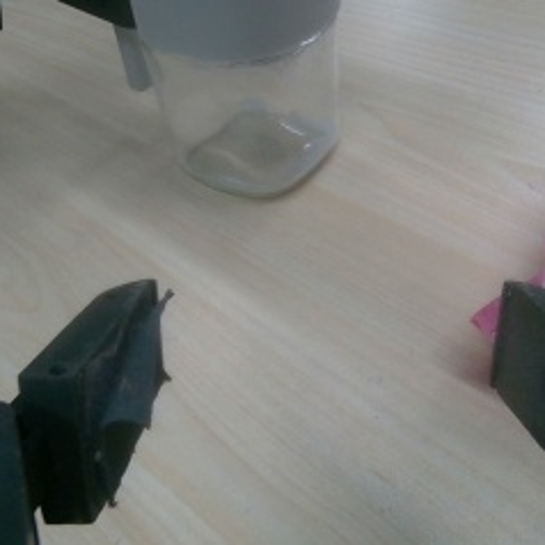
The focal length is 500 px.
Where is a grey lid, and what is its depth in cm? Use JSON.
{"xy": [204, 28], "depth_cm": 19.5}
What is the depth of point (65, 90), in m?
0.33
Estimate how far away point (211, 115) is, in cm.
23.4
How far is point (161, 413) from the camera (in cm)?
17.0
